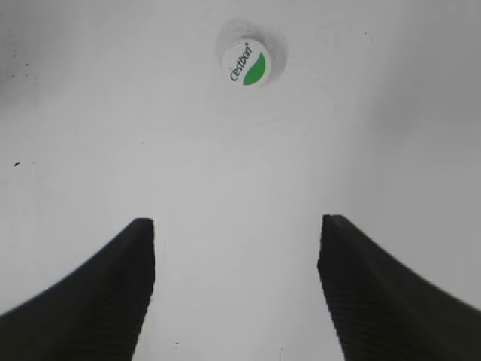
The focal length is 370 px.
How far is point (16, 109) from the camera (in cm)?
24.2
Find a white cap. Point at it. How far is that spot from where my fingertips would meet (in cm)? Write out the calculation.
Where the fingertips would meet: at (238, 244), depth ≈ 12.1 cm
White cap: at (246, 64), depth ≈ 21.7 cm
Forward = object depth − fingertip depth = 21.7 − 12.1 = 9.6 cm
Right of the fingertips ≈ 0.3 cm
Down from the fingertips ≈ -8.6 cm
Straight-line distance = √(forward² + right² + down²) = √(9.6² + 0.3² + (-8.6)²) = 12.9 cm
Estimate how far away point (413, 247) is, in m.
0.256
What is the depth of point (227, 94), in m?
0.231
